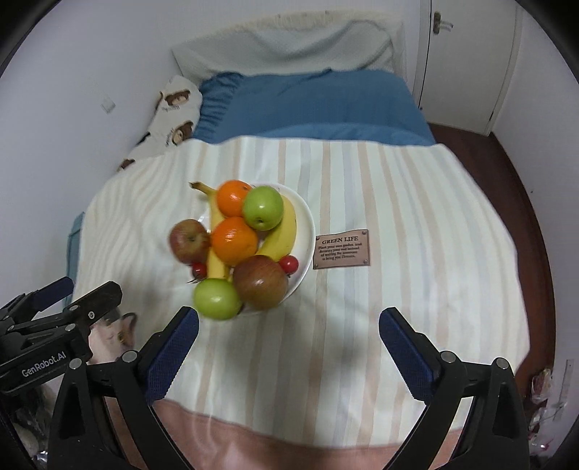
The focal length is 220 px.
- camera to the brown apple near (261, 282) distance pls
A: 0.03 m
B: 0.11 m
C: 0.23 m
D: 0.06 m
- C
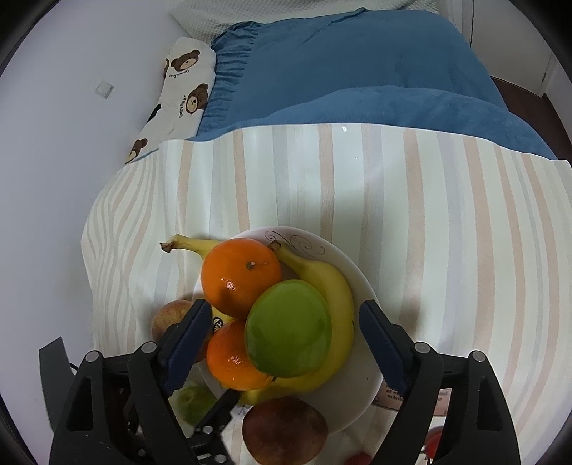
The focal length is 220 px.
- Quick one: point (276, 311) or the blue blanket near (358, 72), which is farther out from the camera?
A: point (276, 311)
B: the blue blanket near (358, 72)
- B
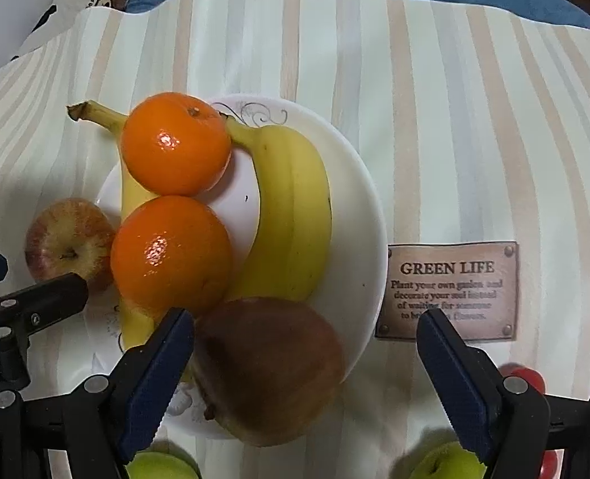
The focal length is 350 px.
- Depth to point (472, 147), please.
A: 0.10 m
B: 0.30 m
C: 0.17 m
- C
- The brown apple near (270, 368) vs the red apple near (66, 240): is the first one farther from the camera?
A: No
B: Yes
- A
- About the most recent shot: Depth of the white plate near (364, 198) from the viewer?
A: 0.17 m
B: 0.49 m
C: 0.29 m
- A
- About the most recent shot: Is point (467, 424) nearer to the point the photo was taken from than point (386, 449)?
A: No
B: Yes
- B
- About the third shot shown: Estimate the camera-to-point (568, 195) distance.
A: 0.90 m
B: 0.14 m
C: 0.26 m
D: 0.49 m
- B
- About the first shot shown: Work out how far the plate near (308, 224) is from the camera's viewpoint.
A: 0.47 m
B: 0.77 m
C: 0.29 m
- C
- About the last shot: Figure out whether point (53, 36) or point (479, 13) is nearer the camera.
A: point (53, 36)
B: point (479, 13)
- B
